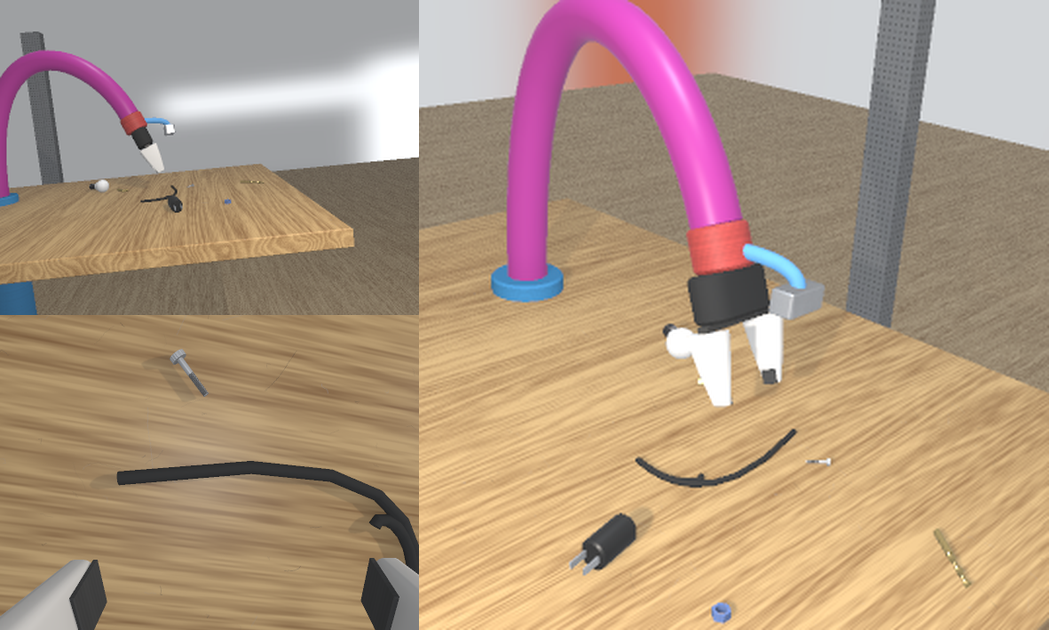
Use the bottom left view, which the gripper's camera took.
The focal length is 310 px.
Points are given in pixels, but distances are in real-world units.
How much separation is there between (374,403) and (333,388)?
2.3cm

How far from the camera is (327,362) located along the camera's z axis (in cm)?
14.3

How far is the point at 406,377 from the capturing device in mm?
146

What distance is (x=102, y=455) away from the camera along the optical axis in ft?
0.45

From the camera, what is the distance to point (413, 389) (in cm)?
14.6

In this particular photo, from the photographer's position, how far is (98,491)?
138mm

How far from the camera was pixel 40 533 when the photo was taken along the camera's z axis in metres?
0.14

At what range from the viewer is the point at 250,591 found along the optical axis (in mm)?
144

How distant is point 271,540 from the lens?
0.14 metres

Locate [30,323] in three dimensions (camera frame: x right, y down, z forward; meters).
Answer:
(-0.076, -0.063, 0.135)

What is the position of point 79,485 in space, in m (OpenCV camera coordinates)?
(-0.057, 0.006, 0.138)

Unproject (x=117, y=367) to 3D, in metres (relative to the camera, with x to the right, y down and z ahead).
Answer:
(-0.040, -0.046, 0.137)

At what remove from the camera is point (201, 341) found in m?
0.14
